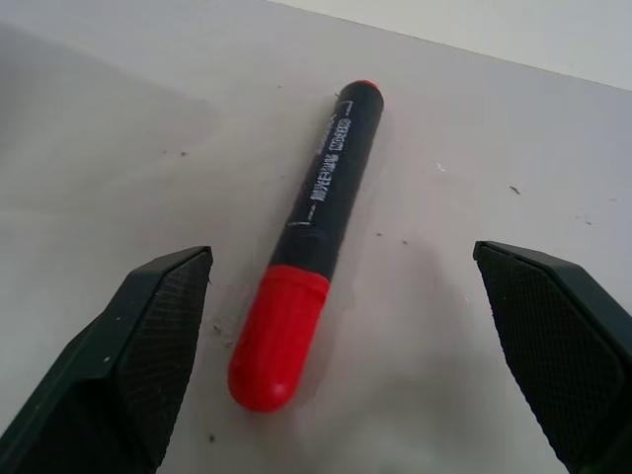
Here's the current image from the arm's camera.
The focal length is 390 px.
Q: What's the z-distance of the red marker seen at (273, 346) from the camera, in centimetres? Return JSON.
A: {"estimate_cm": 9.1}
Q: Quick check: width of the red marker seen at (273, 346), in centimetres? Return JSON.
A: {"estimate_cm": 1.6}
